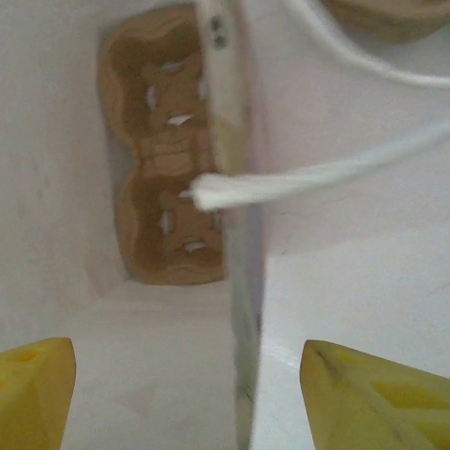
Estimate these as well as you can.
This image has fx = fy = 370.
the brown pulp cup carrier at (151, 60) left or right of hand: left
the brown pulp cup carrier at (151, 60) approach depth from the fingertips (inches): 11
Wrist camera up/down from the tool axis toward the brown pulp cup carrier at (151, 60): up
